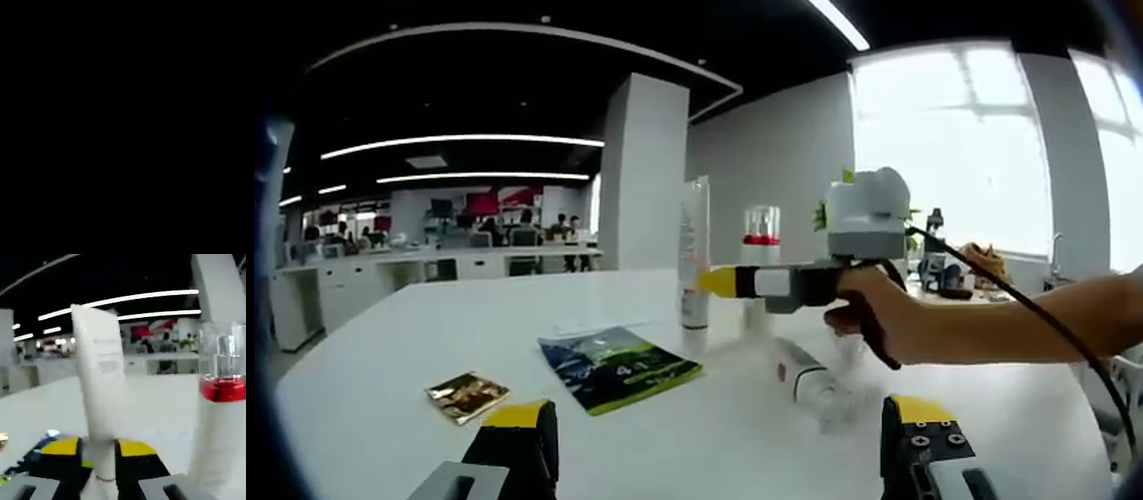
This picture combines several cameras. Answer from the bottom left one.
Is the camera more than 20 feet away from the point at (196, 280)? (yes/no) No
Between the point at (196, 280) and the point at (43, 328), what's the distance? ~13.5 feet
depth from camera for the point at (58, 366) ~8.6 feet
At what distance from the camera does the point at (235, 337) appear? ~0.3 feet
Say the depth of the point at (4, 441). ~0.8 feet
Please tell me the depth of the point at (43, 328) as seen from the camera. ~13.5 feet
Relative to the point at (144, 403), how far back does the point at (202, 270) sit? ~4.2 feet
